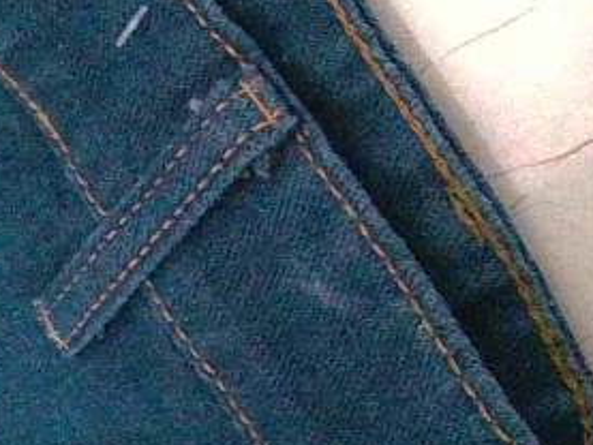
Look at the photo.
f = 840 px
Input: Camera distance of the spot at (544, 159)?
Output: Depth: 4.9in.
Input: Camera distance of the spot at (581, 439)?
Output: Depth: 4.9in.
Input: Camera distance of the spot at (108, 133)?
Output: Depth: 5.7in.
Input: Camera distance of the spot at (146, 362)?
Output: Depth: 5.9in.
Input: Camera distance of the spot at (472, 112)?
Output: Depth: 5.0in.
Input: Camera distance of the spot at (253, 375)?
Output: Depth: 5.5in.
